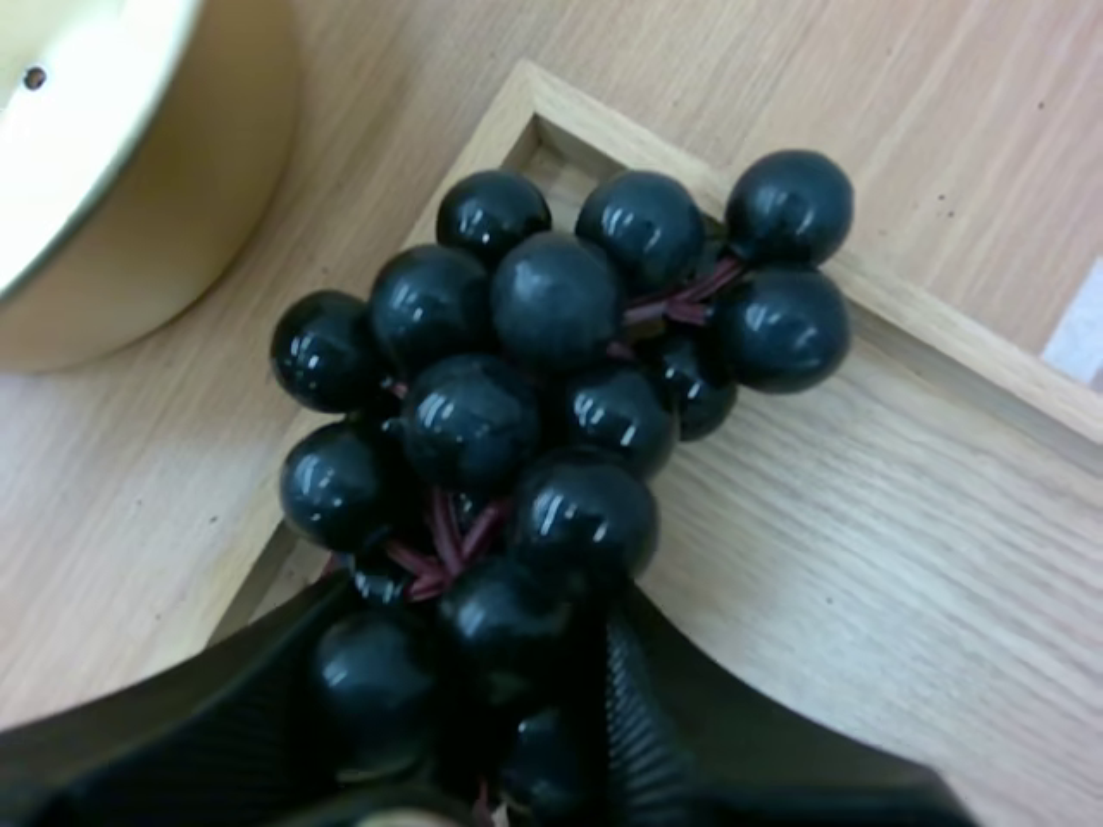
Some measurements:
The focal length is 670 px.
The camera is 150 millimeters above the tabletop.
